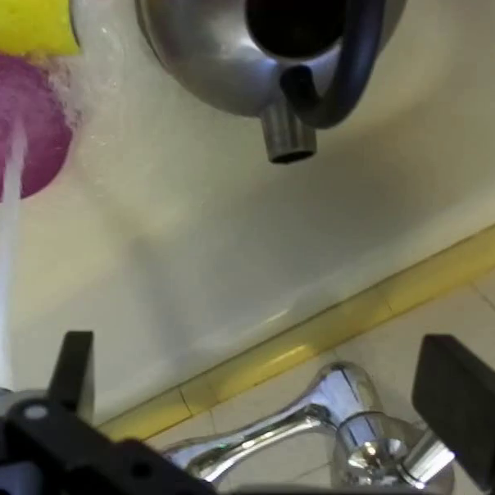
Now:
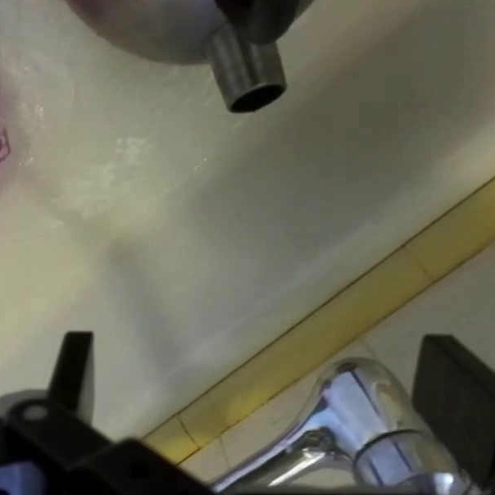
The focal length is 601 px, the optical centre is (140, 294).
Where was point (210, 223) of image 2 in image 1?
[223, 238]
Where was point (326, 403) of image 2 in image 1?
[320, 392]
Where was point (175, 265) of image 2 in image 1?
[190, 267]
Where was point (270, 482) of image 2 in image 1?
[276, 436]
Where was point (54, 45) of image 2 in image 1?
[128, 72]
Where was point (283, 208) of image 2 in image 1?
[287, 238]
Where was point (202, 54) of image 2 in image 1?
[256, 114]
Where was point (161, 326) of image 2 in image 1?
[173, 315]
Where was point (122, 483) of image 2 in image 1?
on the gripper
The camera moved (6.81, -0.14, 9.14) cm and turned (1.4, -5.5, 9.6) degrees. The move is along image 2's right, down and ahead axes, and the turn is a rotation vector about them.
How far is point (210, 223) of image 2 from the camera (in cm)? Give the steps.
In image 1: (223, 238)
Lens distortion: small
Corrected for the turn = (223, 238) rotated by (-1.4, 5.5, -9.6) degrees = (273, 234)
Parallax in x = 273 − 210 = 63 px
Pixels from centre = 273 − 140 = 133 px
Depth = (focal length × move right − pixels from centre × move ahead) ÷ parallax = (601 × 6.81 − 133 × 9.14) ÷ 63 = (4092.81 − 1215.62) ÷ 63 = 2877.19 ÷ 63 = 45.7 cm
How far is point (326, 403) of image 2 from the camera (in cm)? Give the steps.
In image 1: (320, 392)
Lens distortion: small
Corrected for the turn = (320, 392) rotated by (-1.4, 5.5, -9.6) degrees = (401, 373)
Parallax in x = 401 − 326 = 75 px
Pixels from centre = 401 − 140 = 261 px
Depth = (focal length × move right − pixels from centre × move ahead) ÷ parallax = (601 × 6.81 − 261 × 9.14) ÷ 75 = (4092.81 − 2385.54) ÷ 75 = 1707.27 ÷ 75 = 22.8 cm
